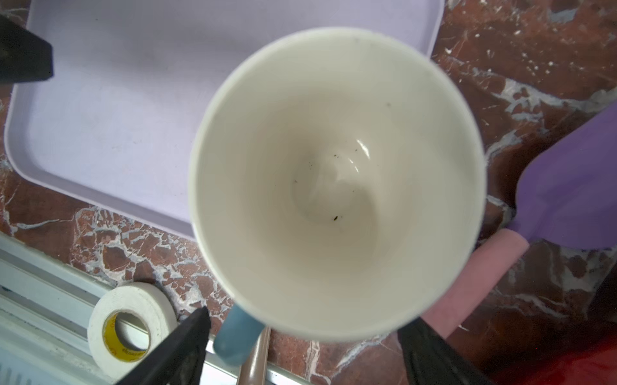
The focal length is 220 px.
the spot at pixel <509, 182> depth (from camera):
0.160 metres
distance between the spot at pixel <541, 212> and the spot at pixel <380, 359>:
0.146 metres
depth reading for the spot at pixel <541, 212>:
0.151 metres
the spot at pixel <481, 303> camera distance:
0.162 metres
